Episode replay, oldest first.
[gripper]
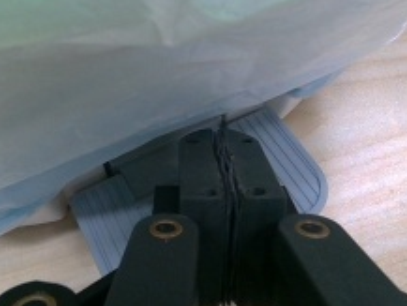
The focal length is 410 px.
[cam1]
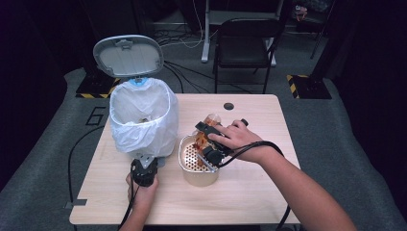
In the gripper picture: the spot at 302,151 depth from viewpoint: 4.5 inches
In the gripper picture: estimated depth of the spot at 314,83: 4.8 inches
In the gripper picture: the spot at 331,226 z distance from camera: 2.9 inches
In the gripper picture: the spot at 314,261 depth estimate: 2.5 inches
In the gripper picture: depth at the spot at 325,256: 2.6 inches
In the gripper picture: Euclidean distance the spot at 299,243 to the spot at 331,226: 0.4 inches
